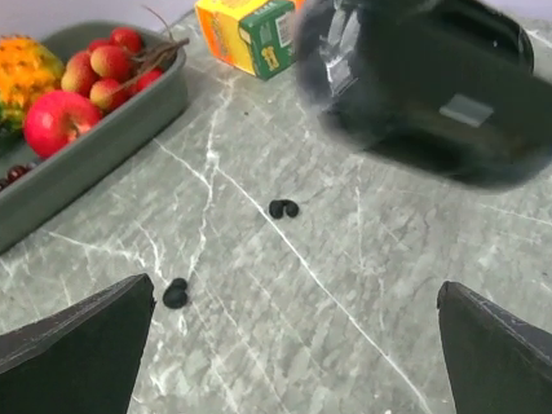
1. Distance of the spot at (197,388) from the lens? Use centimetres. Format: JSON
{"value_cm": 36.4}
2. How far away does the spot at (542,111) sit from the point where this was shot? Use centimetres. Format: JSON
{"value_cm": 10.4}
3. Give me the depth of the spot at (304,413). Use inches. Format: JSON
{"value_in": 13.1}
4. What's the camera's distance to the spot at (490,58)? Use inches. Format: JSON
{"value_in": 4.0}
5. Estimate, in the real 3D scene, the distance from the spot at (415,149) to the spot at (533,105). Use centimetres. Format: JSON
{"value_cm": 2.8}
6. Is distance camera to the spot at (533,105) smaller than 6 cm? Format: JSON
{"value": false}
